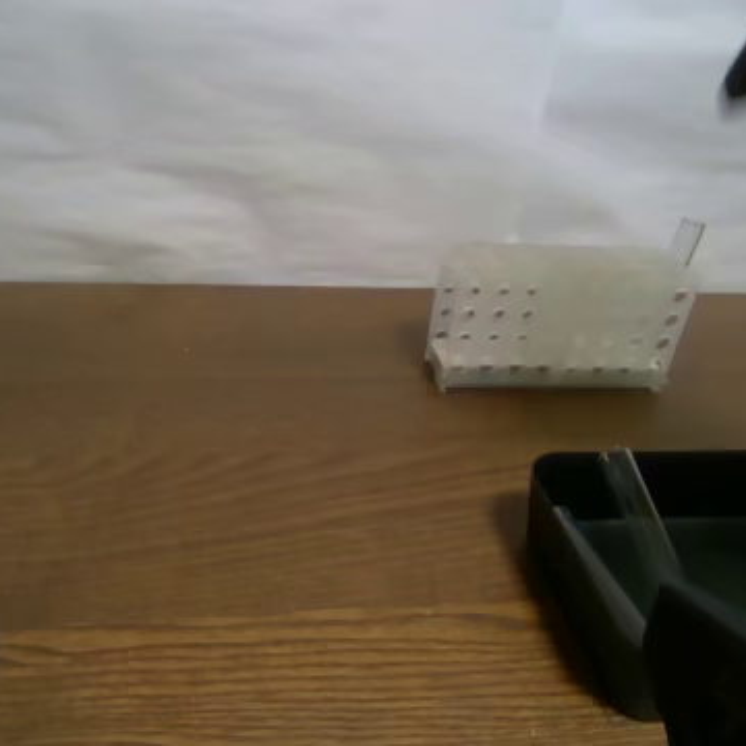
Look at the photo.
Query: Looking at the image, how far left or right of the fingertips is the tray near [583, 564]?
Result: Just about 11.4 centimetres right.
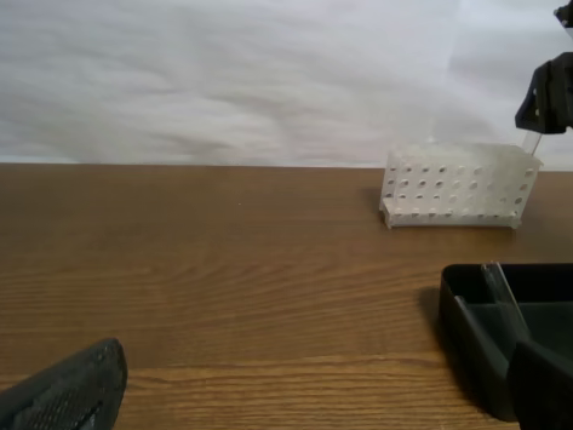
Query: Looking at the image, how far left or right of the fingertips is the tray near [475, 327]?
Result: Just about 11.7 centimetres right.
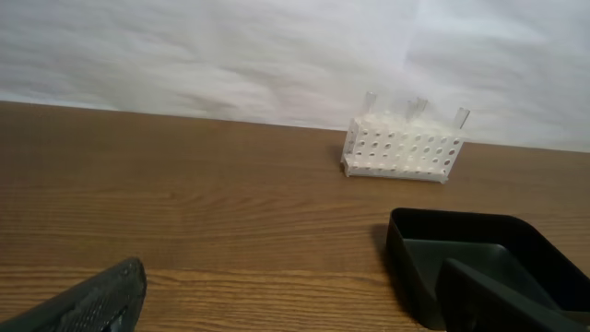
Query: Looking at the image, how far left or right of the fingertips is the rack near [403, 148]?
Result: Just about 17.2 centimetres right.
